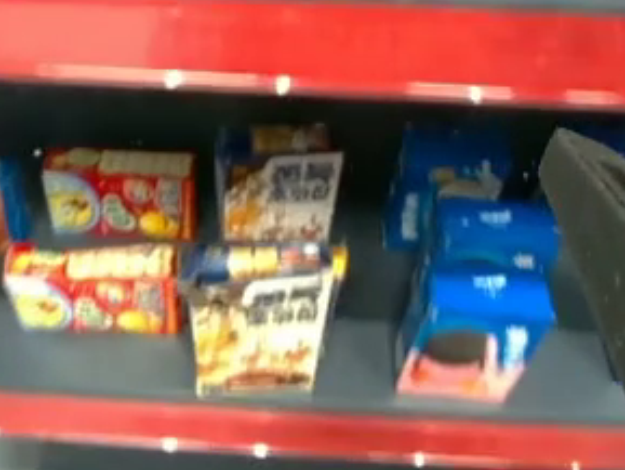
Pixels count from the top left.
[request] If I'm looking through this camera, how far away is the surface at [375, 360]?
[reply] 63.6 cm
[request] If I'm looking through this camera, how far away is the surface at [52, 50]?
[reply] 29.2 cm
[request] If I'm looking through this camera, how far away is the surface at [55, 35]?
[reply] 29.0 cm
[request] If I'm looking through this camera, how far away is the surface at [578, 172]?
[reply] 12.1 cm
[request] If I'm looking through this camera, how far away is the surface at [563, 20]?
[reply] 30.4 cm
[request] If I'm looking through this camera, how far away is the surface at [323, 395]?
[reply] 60.8 cm
